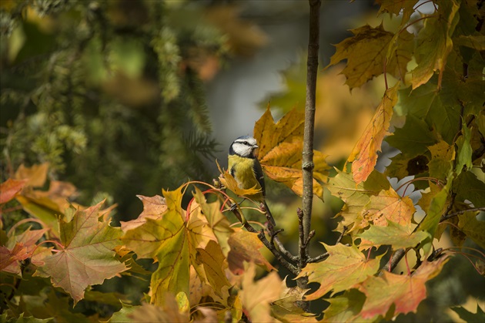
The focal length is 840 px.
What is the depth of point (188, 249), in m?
0.814
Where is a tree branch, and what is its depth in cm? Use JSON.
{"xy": [266, 243], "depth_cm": 83.0}
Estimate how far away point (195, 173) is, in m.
1.285
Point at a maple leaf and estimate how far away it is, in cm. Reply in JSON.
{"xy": [172, 244], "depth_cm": 80.8}
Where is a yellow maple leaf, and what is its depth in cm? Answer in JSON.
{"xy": [372, 137], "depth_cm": 83.9}
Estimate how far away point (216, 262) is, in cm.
82.0
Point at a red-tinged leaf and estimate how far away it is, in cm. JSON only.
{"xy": [83, 254], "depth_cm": 86.2}
